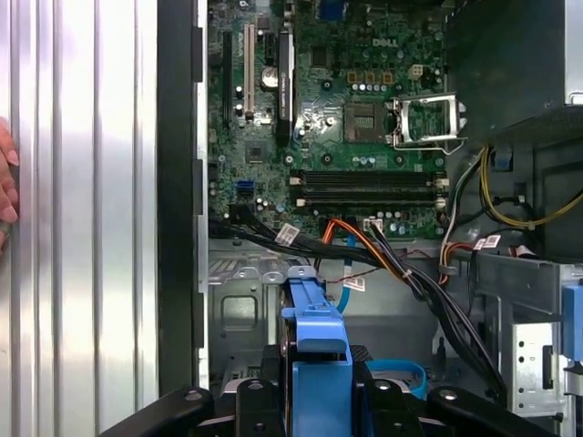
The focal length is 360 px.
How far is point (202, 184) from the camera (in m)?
0.207
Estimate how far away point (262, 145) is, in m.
0.359
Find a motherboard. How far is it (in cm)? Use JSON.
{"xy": [306, 75], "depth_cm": 36.6}
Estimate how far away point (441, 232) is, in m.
0.374
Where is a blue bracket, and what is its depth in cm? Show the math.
Location: (571, 328)
Edge pixels: (572, 286), (572, 359)
Size in pixels = 359 - 286 = 73 px
Real size ≈ 4.6 cm
Distance = focal length * real size / size in pixels = 360 * 4.6 / 73 = 22.7 cm
